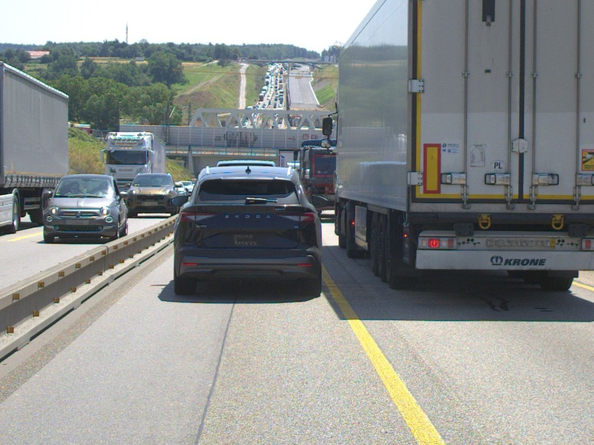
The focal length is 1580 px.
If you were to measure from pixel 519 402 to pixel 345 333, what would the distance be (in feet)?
14.6

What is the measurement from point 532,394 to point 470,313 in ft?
20.6

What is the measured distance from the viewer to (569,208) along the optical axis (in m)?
17.6

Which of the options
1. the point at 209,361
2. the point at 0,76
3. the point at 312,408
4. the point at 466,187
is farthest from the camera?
the point at 0,76

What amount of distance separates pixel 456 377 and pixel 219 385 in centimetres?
181

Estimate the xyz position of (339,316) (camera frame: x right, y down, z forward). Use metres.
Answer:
(0.45, 0.99, 16.69)

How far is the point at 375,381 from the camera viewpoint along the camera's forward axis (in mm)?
11459

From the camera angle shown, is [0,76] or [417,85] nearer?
[417,85]

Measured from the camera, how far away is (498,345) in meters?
14.1

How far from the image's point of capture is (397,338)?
48.1 ft

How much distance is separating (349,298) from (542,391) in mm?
7959

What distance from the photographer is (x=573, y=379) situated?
38.5 ft

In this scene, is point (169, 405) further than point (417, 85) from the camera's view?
No

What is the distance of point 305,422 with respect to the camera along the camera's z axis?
31.5ft

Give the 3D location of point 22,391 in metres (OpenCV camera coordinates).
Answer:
(-1.87, 1.15, 10.72)

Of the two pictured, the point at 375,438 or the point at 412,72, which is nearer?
the point at 375,438

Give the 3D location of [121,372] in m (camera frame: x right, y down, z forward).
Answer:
(-1.31, 1.12, 11.79)

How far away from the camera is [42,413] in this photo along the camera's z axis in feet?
32.3

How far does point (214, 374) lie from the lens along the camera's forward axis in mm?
11820

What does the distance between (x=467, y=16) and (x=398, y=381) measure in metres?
6.98

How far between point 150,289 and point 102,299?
164cm

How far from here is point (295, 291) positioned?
19.8 metres

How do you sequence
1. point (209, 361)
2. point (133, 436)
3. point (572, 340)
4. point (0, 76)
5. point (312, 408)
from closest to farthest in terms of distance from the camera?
1. point (133, 436)
2. point (312, 408)
3. point (209, 361)
4. point (572, 340)
5. point (0, 76)
